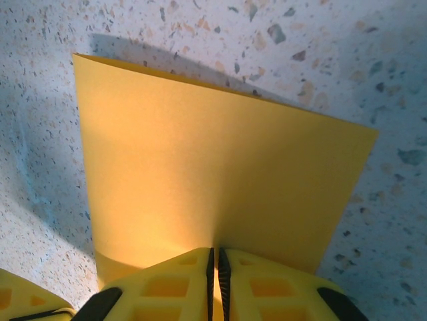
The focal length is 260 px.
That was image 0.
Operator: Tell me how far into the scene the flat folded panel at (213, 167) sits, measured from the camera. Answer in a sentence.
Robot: The image puts the flat folded panel at (213, 167) at a depth of 7.9 cm.
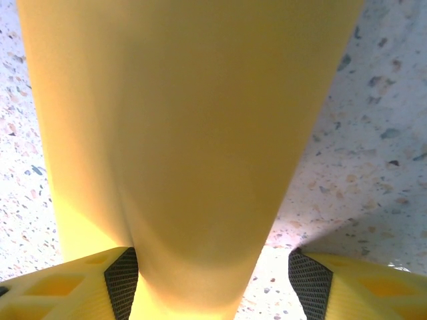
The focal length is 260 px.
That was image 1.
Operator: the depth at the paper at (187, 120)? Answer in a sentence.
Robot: The estimated depth of the paper at (187, 120) from the camera is 7.2 cm.
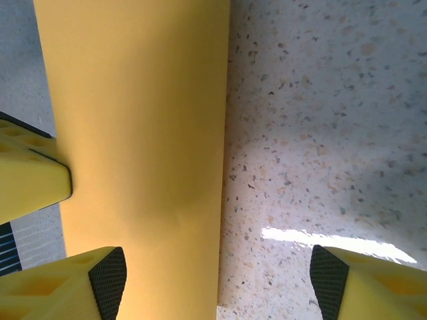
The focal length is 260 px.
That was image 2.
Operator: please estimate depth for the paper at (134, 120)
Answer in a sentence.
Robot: The camera's distance to the paper at (134, 120) comes out to 9.9 cm.
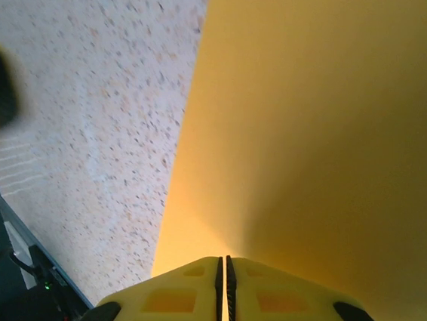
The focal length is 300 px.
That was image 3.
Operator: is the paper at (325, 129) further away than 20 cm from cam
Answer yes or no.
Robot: no
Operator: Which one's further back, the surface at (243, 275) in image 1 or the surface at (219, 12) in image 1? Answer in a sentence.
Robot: Comparing how far the surface at (243, 275) in image 1 and the surface at (219, 12) in image 1 are from the camera, the farther is the surface at (243, 275) in image 1.
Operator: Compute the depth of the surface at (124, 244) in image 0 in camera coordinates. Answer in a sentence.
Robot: The surface at (124, 244) in image 0 has a depth from the camera of 11.9 cm.
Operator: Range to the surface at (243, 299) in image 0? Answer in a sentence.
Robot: The distance from the camera to the surface at (243, 299) in image 0 is 5.8 cm.
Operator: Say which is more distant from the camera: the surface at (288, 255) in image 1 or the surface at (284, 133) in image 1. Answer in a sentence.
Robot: Of the surface at (288, 255) in image 1 and the surface at (284, 133) in image 1, the one with the larger depth is the surface at (288, 255) in image 1.
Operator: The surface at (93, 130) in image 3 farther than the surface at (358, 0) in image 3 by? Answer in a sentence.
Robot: From the viewpoint, the surface at (93, 130) in image 3 is farther than the surface at (358, 0) in image 3 by approximately 12.0 cm.
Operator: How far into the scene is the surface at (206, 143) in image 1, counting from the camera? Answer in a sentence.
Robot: The surface at (206, 143) in image 1 sits 7.4 cm from the camera.
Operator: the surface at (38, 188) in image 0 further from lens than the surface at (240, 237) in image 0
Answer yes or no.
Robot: yes
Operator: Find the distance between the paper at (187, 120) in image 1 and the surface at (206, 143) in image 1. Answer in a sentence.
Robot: The straight-line distance between the paper at (187, 120) in image 1 and the surface at (206, 143) in image 1 is 0.8 cm.
